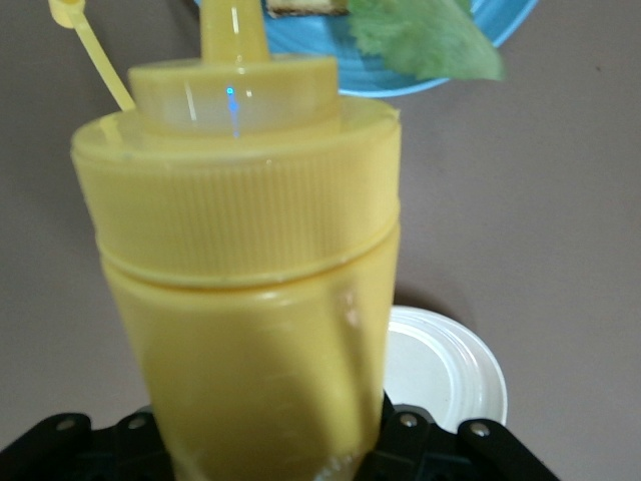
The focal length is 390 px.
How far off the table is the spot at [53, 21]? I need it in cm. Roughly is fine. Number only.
0
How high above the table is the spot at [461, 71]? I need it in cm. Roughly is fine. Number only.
4
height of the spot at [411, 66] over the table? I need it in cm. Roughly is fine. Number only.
3
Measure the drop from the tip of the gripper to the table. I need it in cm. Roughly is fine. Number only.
9
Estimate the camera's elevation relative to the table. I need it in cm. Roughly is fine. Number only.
22
